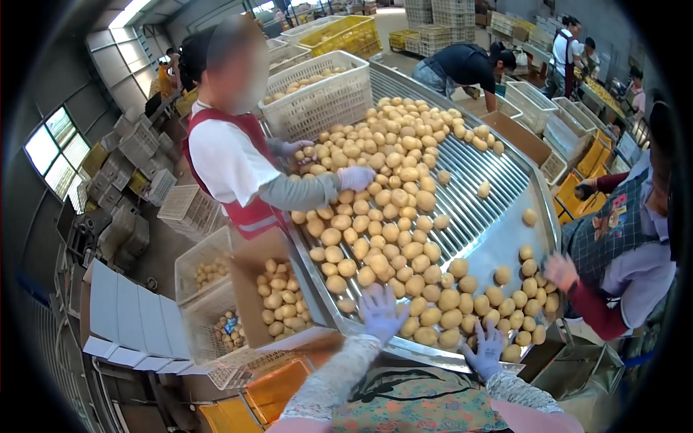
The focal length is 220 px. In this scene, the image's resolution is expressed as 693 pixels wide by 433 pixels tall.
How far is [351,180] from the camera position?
0.719 metres

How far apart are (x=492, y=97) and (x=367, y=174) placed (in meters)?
1.339

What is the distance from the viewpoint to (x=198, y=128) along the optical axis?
49.4 cm

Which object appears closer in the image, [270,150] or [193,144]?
[193,144]

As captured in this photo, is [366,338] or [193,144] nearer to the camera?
[366,338]

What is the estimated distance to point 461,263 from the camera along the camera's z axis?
599mm

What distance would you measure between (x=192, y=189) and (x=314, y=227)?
56.14 inches

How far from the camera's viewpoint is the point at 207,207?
1.581 m

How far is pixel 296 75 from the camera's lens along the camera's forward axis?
102.5cm

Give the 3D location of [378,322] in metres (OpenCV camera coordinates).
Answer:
(0.082, 0.289, 0.520)

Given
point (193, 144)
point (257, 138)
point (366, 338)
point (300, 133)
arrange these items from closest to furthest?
point (366, 338) → point (193, 144) → point (257, 138) → point (300, 133)

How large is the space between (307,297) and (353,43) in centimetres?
153.6

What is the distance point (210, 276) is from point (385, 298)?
126.9 centimetres

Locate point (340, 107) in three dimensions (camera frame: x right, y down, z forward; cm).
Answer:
(-2.6, -48.9, 97.7)

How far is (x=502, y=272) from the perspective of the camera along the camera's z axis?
21.55 inches

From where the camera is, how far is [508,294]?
1.758ft

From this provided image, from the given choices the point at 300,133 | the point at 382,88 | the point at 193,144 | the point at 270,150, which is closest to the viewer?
the point at 193,144

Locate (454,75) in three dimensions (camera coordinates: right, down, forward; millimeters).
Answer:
(726, -908, 1167)

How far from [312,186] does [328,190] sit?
0.057 metres

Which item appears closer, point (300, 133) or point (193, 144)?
point (193, 144)

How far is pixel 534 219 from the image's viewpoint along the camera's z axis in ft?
2.036

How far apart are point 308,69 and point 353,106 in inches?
14.29

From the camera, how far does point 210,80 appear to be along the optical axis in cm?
41.5
